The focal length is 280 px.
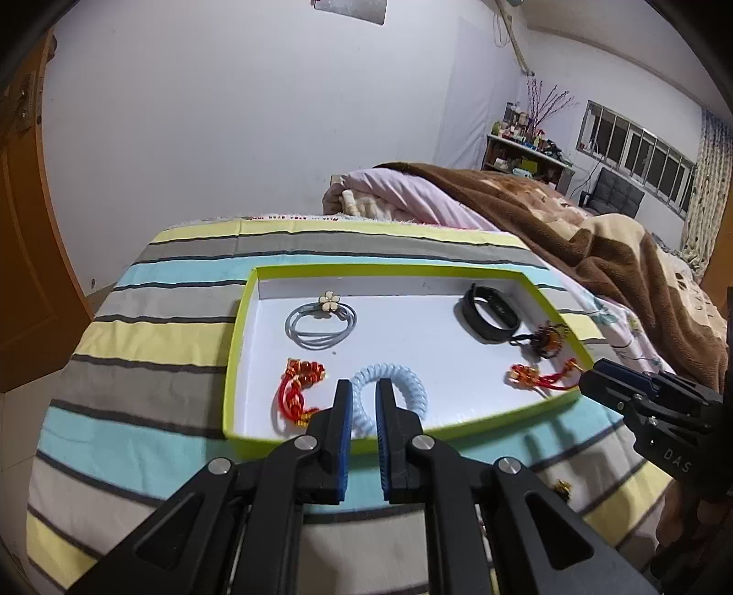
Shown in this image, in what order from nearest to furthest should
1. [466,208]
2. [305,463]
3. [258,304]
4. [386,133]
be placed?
1. [305,463]
2. [258,304]
3. [466,208]
4. [386,133]

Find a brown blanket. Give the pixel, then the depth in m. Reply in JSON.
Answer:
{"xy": [596, 238], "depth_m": 0.531}

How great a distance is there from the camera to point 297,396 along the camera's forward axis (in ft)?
0.544

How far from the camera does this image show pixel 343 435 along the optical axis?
7.8 cm

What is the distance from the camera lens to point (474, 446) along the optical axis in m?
0.160

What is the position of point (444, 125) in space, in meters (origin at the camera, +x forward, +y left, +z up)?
(1.509, -0.548, 1.259)

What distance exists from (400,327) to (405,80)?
1.585 meters

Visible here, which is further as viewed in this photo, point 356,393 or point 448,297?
point 448,297

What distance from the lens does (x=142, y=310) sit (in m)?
0.209

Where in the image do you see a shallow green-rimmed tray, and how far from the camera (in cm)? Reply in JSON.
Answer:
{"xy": [390, 270], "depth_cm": 25.3}

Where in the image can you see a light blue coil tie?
(403, 385)

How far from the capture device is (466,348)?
22.5 centimetres

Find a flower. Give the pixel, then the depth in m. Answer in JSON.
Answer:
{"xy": [321, 321], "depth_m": 0.228}

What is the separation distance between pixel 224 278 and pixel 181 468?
0.619 feet

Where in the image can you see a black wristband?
(488, 314)

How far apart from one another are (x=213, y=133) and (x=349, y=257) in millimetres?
991

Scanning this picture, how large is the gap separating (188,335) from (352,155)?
1.373 metres

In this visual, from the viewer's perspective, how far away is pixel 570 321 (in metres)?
0.269

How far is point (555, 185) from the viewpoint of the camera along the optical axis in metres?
1.678

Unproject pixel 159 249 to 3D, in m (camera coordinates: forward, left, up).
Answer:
(0.290, 0.263, 0.085)

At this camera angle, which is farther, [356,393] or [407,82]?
[407,82]

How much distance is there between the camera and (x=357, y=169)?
1360mm
